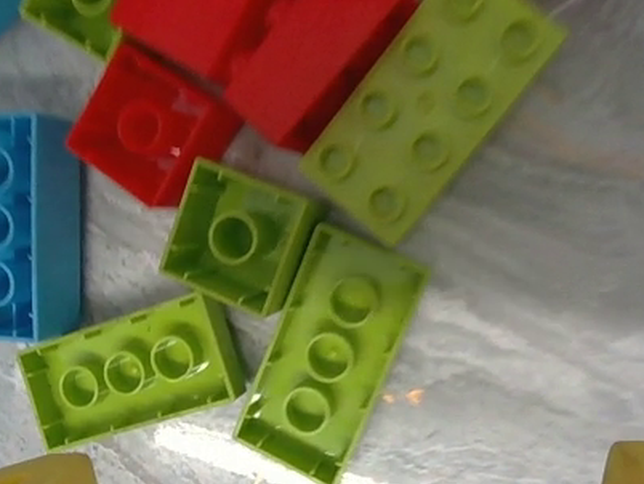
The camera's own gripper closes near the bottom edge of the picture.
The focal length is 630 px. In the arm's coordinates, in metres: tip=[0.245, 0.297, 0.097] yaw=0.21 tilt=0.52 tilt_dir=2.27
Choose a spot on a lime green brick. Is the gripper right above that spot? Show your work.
Lime green brick: pixel (157, 364)
Where the gripper would land: (425, 372)
Gap right in the image ≈ -0.073 m
Gap up in the image ≈ 0.002 m
Image right, in the arm's axes = (cos(yaw), sin(yaw)) = (cos(0.21), sin(0.21)) = (0.978, 0.208)
Image up, in the arm's axes = (-sin(yaw), cos(yaw)) = (-0.208, 0.978)
Move = gap right × image right + gap up × image up = -0.073 × (0.978, 0.208) + 0.002 × (-0.208, 0.978) = (-0.072, -0.013) m
Target = tip + move = (0.245, 0.297) + (-0.072, -0.013) = (0.173, 0.284) m
Distance to move = √((-0.072)² + (-0.013)²) = 0.073 m
Lined up (within 0.02 m)? 0.073 ≥ 0.02, so no
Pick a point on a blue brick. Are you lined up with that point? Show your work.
Blue brick: pixel (12, 287)
Where the gripper would land: (425, 372)
Gap right in the image ≈ -0.111 m
Gap up in the image ≈ 0.026 m
Image right, in the arm's axes = (cos(yaw), sin(yaw)) = (cos(0.21), sin(0.21)) = (0.978, 0.208)
Image up, in the arm's axes = (-sin(yaw), cos(yaw)) = (-0.208, 0.978)
Move = gap right × image right + gap up × image up = -0.111 × (0.978, 0.208) + 0.026 × (-0.208, 0.978) = (-0.114, 0.002) m
Target = tip + move = (0.245, 0.297) + (-0.114, 0.002) = (0.131, 0.299) m
Distance to move = √((-0.114)² + 0.002²) = 0.114 m
Lined up (within 0.02 m)? 0.114 ≥ 0.02, so no
